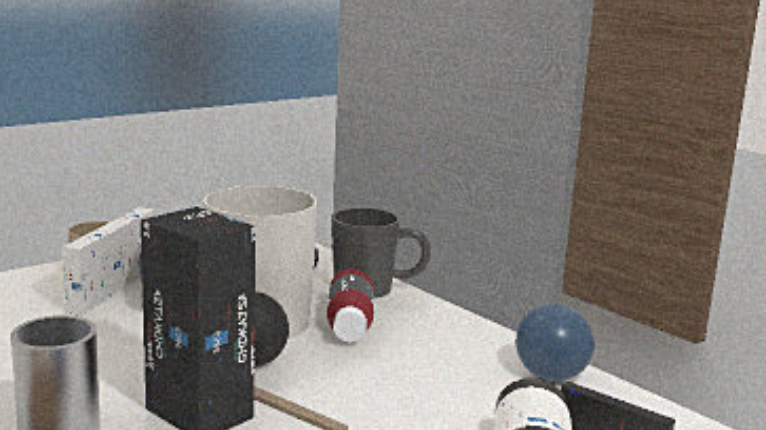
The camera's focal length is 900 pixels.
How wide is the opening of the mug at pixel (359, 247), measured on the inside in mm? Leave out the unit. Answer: 67
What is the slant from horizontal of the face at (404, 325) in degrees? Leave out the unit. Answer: 0
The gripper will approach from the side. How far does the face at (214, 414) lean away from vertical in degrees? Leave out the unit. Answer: 0
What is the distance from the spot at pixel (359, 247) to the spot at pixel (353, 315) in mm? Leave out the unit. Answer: 127
